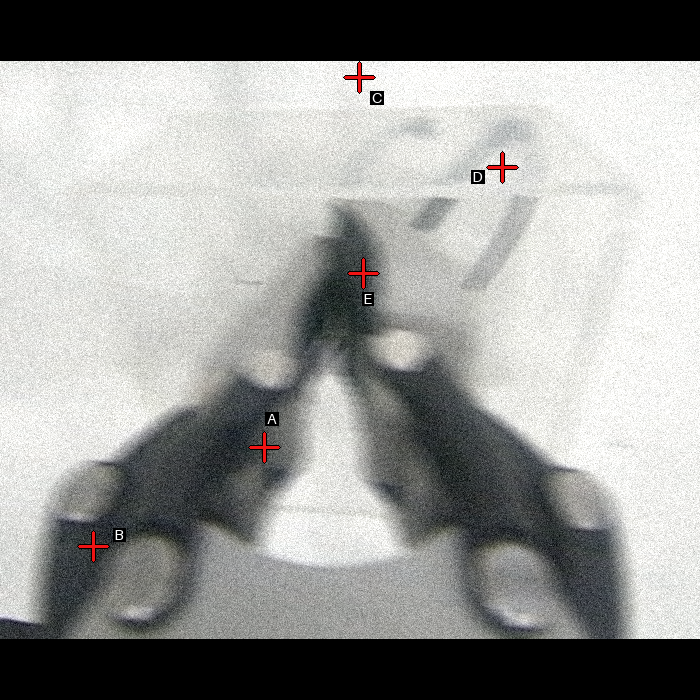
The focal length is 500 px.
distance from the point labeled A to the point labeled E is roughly 39mm
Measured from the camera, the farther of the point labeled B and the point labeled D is the point labeled D.
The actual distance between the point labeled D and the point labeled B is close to 108mm.
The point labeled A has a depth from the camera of 84mm.
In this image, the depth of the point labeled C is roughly 101mm.
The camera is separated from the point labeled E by 100mm.
